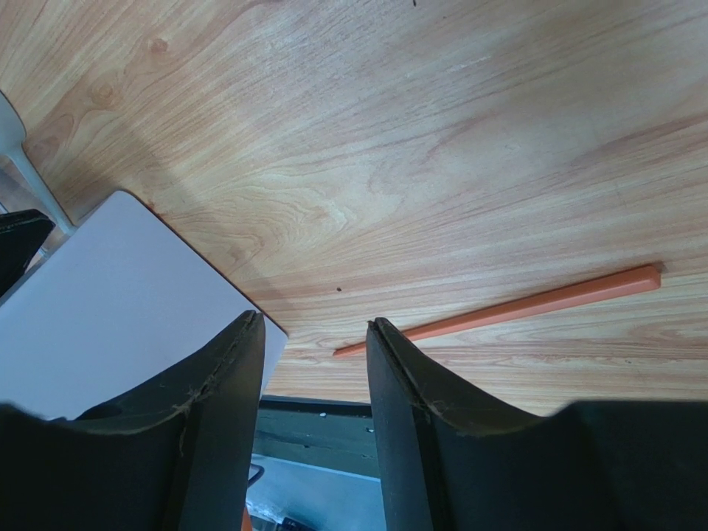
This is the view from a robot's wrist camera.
From where the picture was taken, point (464, 491) is about 6 cm away.
From where the picture was taken, point (263, 462) is about 64 cm away.
From where the picture was taken, point (291, 352) is about 34 cm away.
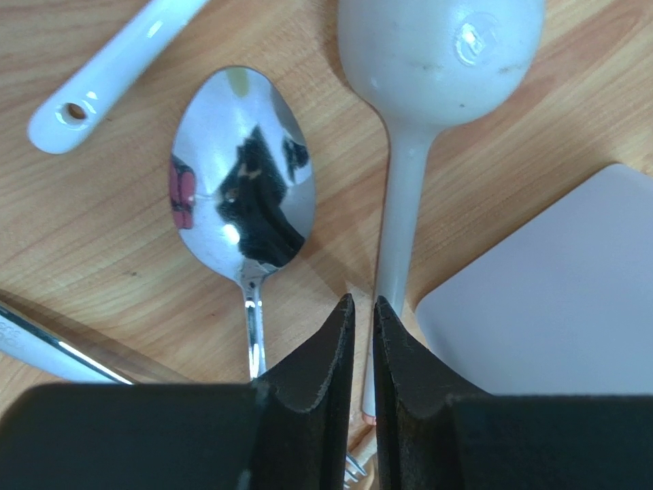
From where the picture was taken, point (483, 249) is about 15 cm away.
From where the picture was taken, point (366, 361) is about 17 cm away.
From where the picture was taken, point (442, 108) is about 10 cm away.
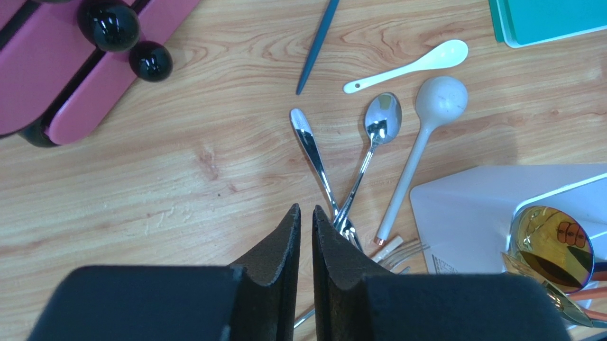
From where the picture was taken, point (136, 129) is about 27 cm away.
From where the picture was taken, point (246, 166) is about 28 cm away.
From where the picture was taken, point (150, 209) is about 27 cm away.
